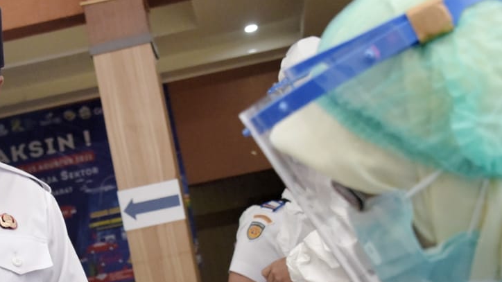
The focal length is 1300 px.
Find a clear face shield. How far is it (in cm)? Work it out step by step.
Position in the image: (324, 188)
Edge pixels: (351, 281), (394, 19)
Apparent size = sqrt((394 - 351)^2 + (281 - 19)^2) = 266 px
True size ≈ 22.8 cm
Depth = focal length * true size / apparent size = 1300 * 22.8 / 266 = 111.4 cm
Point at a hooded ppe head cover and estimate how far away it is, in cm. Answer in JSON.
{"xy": [471, 115], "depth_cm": 101.5}
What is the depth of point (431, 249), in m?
1.112
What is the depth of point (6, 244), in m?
1.774
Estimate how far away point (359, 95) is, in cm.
106.7
